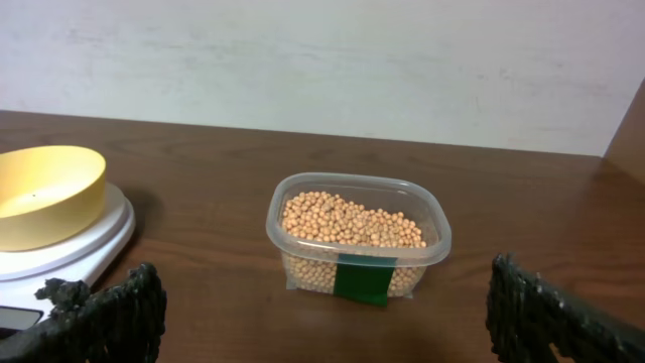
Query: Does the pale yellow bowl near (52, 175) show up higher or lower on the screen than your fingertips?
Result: Higher
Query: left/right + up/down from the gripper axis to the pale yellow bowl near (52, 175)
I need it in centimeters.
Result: Left 27.3 cm and down 6.2 cm
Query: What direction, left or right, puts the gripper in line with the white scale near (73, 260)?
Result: Left
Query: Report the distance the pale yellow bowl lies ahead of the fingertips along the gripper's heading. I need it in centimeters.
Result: Roughly 22.7 cm
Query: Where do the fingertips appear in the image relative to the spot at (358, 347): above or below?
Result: Above
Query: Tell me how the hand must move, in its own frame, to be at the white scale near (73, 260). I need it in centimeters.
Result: Left 21.1 cm, down 10.6 cm and forward 14.9 cm
